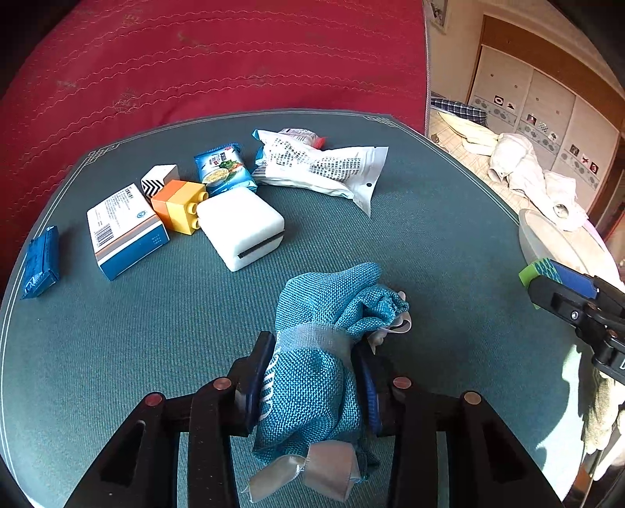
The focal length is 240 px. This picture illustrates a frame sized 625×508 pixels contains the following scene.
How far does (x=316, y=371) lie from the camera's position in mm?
79

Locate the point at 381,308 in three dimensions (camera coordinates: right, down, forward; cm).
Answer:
(2.9, 1.4, 10.1)

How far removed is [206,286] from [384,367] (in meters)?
0.127

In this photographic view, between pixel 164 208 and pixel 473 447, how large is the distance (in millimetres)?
230

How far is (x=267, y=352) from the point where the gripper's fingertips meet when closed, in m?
0.041

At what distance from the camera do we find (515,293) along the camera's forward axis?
0.632 ft

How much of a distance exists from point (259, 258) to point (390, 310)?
10.7 centimetres

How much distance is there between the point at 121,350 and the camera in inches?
4.52

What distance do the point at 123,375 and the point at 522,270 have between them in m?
0.400

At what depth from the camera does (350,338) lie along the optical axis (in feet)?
0.322

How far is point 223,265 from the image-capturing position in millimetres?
169

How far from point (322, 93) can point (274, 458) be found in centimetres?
70.2

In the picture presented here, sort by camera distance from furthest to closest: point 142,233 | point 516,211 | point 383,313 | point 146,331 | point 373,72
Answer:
point 516,211
point 373,72
point 142,233
point 146,331
point 383,313

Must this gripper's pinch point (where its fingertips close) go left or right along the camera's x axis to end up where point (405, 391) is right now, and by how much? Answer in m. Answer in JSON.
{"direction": "right", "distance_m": 0.032}

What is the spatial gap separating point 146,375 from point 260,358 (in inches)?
3.42

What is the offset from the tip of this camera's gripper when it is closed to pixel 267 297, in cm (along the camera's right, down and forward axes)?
(-3.1, -2.0, 2.8)

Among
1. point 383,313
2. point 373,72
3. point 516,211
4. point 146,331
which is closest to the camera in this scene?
point 383,313

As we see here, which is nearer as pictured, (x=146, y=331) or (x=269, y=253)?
(x=146, y=331)

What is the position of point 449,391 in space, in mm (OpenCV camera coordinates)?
(89, 77, 128)

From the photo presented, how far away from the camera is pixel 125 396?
0.323 feet

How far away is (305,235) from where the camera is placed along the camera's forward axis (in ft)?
0.653

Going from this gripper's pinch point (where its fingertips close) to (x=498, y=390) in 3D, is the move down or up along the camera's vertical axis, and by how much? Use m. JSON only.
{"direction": "down", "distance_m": 0.052}

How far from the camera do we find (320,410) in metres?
0.070

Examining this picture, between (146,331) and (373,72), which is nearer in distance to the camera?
(146,331)

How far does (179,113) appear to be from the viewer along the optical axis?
0.395 metres

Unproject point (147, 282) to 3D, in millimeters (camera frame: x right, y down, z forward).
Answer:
(-124, 5, 149)
